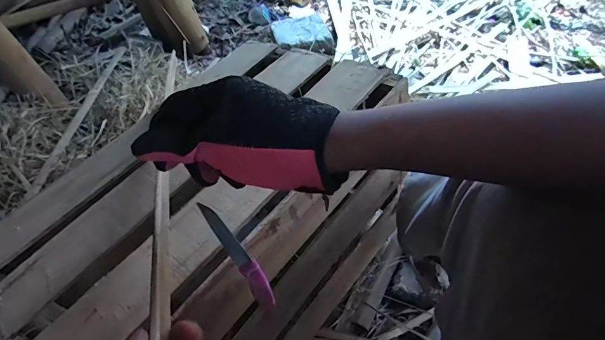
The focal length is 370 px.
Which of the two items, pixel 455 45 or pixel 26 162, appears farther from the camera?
pixel 455 45

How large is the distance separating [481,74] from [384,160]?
1050 mm

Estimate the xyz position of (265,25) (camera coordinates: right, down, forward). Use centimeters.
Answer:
(-14.8, -57.8, 148.5)

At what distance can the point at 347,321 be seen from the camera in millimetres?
717

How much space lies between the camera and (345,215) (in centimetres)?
59.5

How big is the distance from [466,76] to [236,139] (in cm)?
109.4

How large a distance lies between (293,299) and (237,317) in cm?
13.0

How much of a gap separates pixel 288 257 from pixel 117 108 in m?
0.80

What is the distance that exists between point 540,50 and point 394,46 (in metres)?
0.46

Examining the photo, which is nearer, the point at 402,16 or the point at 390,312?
the point at 390,312

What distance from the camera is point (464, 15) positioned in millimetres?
1395

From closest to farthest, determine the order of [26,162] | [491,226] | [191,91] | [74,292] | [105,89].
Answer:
[191,91] < [491,226] < [74,292] < [26,162] < [105,89]

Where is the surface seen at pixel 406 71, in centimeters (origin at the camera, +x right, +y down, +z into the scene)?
(33.8, -32.0, 120.8)

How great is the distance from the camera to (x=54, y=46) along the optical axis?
1.49 metres

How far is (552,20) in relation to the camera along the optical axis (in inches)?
51.58

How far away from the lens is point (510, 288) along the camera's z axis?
31.6cm

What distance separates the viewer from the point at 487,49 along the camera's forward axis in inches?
47.79

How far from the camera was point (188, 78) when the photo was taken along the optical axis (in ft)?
4.08

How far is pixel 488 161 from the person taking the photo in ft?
0.95

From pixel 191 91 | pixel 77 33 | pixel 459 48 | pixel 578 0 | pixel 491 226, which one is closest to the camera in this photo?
pixel 191 91

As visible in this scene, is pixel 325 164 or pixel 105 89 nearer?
pixel 325 164

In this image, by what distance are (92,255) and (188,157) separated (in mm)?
278

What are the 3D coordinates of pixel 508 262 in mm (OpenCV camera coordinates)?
(175, 79, 316)
